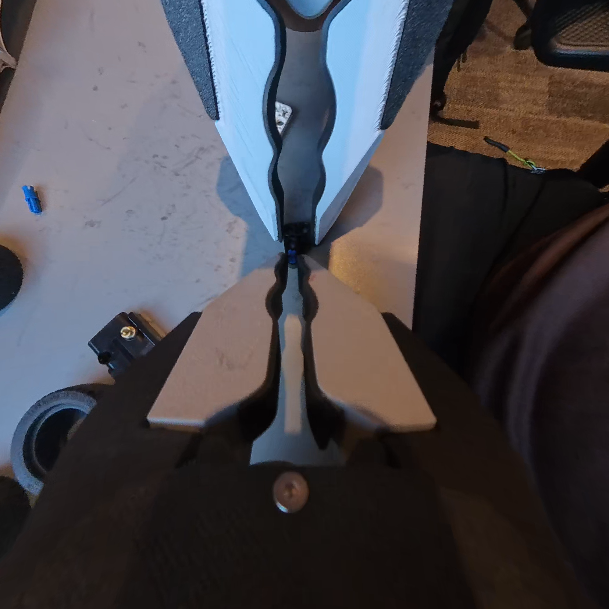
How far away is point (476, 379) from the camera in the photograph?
0.21m

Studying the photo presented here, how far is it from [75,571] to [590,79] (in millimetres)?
1566

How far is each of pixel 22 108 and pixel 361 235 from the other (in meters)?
0.23

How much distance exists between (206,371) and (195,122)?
0.552ft

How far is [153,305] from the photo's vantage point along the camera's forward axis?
0.515 ft

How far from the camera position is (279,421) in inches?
5.93

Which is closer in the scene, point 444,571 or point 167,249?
point 444,571

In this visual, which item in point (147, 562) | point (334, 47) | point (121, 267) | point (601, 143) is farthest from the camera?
point (601, 143)

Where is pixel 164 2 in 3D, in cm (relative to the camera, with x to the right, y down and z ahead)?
(-4.6, -10.0, 9.0)

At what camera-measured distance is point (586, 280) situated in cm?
16.6

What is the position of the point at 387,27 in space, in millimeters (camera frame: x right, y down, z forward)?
(27, -90, 91)

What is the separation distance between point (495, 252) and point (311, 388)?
0.843 feet

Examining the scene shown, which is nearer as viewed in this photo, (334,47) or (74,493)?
(74,493)

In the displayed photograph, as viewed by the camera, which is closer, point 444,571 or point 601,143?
point 444,571

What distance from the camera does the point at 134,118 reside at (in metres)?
0.17

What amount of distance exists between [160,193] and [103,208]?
0.111ft

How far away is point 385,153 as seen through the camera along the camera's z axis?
17.3 centimetres

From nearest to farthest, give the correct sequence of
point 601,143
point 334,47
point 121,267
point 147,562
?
point 147,562 < point 334,47 < point 121,267 < point 601,143

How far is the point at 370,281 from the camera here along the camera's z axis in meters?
0.16

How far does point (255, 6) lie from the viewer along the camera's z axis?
0.293 feet

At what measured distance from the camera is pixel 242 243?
0.536ft

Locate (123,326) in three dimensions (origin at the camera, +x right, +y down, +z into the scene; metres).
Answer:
(-0.092, 0.011, 0.147)
